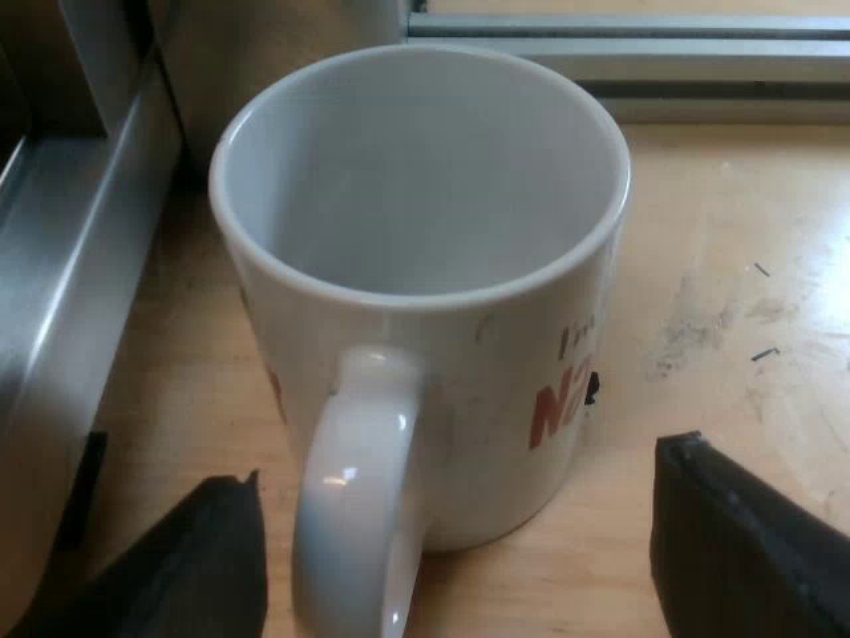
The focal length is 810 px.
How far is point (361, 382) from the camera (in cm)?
14.0
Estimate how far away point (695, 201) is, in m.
0.293
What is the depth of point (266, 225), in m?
0.176
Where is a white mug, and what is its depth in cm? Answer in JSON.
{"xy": [420, 200], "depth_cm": 21.1}
